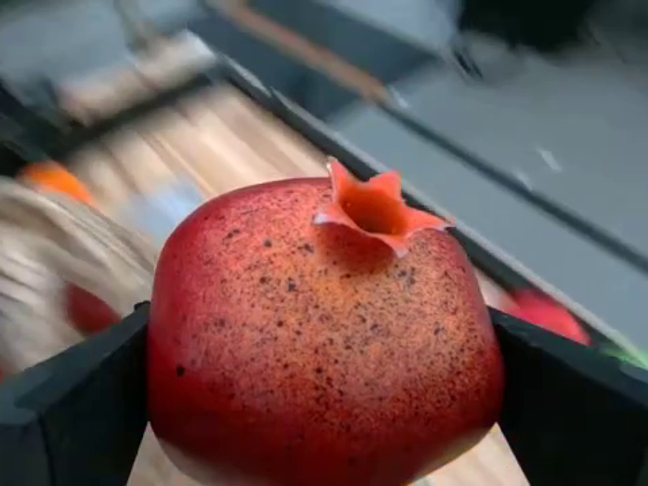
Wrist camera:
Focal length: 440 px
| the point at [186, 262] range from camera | 3.3 inches |
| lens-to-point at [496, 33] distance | 89.6 inches |
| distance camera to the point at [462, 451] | 3.4 inches |
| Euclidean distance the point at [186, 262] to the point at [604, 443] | 3.0 inches |
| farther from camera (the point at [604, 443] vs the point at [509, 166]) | the point at [509, 166] |
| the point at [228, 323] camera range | 3.0 inches |
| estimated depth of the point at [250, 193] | 3.5 inches |
